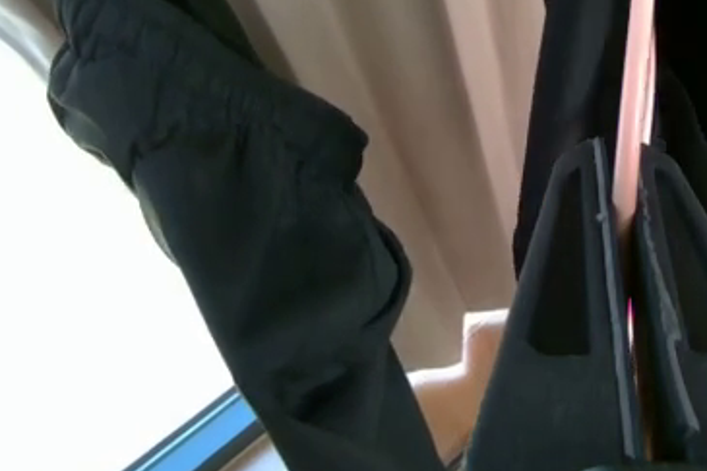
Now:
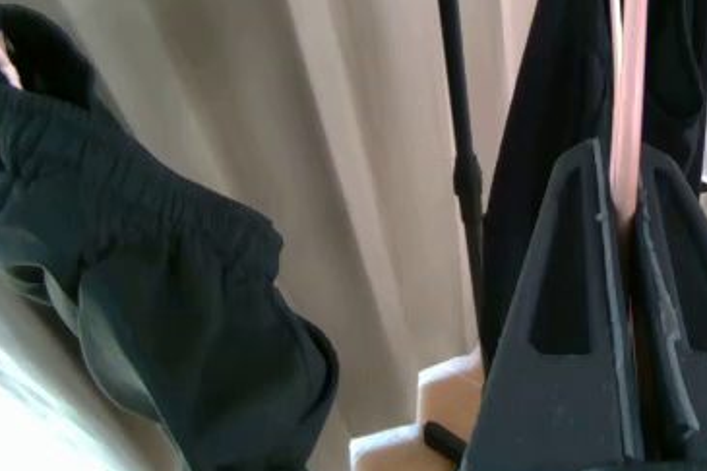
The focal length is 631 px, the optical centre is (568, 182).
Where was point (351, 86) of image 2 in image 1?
out of view
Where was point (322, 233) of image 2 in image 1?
[450, 121]
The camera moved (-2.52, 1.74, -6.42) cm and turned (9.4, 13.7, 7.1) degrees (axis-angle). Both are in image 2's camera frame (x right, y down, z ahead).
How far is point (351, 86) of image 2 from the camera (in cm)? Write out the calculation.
Same point in image 1: out of view, so can't triangulate
Depth by eye ≈ 82.5 cm
